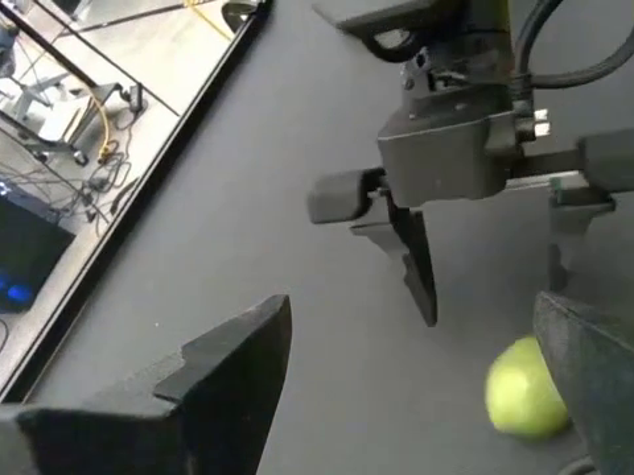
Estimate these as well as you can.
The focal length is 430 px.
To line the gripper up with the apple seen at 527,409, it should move 0.072 metres right and 0.104 metres down.
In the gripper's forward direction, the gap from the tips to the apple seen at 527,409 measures 0.084 metres.
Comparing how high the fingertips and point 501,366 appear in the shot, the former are higher.
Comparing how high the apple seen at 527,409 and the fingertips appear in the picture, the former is lower.
